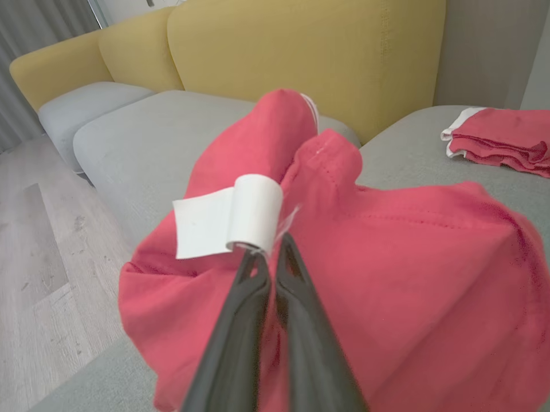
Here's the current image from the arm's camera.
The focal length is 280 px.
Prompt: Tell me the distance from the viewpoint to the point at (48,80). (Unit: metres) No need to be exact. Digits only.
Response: 2.0

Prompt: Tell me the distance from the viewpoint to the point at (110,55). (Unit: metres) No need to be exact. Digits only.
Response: 1.9

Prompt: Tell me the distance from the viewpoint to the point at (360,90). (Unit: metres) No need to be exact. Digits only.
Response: 0.7

